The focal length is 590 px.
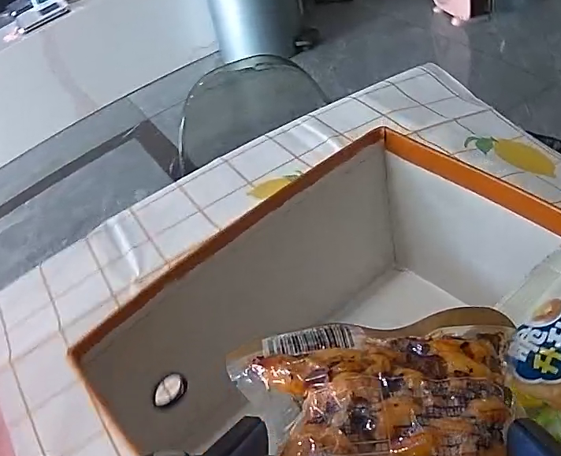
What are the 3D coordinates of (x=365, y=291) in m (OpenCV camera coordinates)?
(0.057, 0.043, 0.390)

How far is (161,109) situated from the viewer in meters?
1.58

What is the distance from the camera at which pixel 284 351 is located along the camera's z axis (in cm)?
15.3

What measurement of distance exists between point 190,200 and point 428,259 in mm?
228

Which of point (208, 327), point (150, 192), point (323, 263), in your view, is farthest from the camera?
point (150, 192)

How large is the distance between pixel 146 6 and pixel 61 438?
58.25 inches

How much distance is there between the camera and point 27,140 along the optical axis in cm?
157.9

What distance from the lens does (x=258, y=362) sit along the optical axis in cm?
15.3

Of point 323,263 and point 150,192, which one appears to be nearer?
point 323,263

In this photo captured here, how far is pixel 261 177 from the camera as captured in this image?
515 mm

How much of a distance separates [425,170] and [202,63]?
4.983 ft

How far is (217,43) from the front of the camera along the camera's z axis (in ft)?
5.57

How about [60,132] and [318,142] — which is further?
[60,132]

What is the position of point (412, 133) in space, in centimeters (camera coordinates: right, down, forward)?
(11.9, -8.8, 52.3)

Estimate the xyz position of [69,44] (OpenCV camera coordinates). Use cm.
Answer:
(-60.7, -51.7, 152.4)

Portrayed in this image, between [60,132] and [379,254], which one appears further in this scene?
[60,132]

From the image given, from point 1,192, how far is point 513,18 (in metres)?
1.56

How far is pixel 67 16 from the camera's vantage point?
1.48 m

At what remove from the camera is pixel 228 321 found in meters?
0.32

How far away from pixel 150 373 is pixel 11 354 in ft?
0.64

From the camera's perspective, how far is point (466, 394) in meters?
0.14

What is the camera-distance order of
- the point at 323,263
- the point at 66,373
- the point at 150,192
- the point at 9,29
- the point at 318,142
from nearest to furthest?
the point at 323,263, the point at 66,373, the point at 318,142, the point at 150,192, the point at 9,29

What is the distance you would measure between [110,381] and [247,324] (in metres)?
0.09
